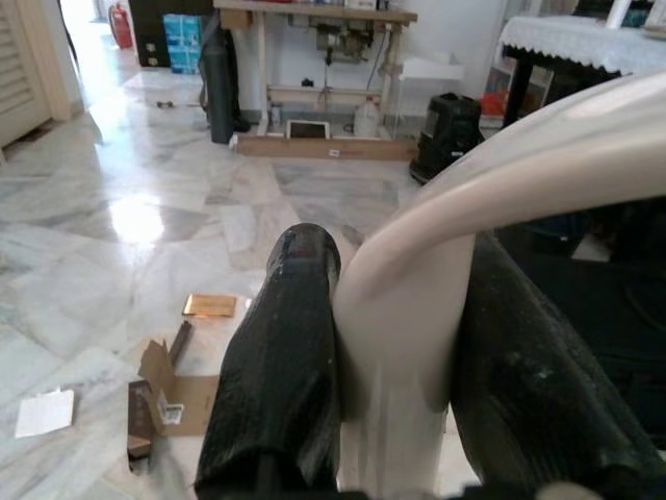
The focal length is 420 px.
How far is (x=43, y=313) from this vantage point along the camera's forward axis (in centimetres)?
114.0

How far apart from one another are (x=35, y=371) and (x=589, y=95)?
47.65 inches

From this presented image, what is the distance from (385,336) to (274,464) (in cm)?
4.0

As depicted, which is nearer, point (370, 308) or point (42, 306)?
point (370, 308)

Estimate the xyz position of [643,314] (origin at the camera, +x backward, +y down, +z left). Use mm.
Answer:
(-946, 156, -700)

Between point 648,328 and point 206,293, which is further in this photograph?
point 206,293

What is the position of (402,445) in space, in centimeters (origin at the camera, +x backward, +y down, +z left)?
(-7.8, 3.7, -1.3)

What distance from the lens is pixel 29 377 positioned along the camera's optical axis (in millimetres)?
968

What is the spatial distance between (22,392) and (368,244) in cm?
116.4

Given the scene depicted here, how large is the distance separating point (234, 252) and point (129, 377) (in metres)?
0.552

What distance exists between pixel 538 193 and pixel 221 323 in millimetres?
1151

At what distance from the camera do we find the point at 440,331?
6.4cm

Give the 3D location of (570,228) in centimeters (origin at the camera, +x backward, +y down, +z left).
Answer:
(-121.3, -4.6, -68.8)

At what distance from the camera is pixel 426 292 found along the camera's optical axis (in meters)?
0.060

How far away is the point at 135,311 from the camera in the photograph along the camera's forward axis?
1.168 m

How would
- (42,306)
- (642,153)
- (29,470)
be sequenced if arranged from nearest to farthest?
(642,153)
(29,470)
(42,306)

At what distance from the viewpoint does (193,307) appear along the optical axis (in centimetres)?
118.4

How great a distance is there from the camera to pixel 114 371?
99.8 cm

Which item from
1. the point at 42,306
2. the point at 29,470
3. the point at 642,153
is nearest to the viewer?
the point at 642,153

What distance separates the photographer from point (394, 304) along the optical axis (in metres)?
0.061

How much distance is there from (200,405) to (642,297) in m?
1.057

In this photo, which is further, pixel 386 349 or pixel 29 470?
pixel 29 470

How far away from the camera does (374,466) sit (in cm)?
8.1
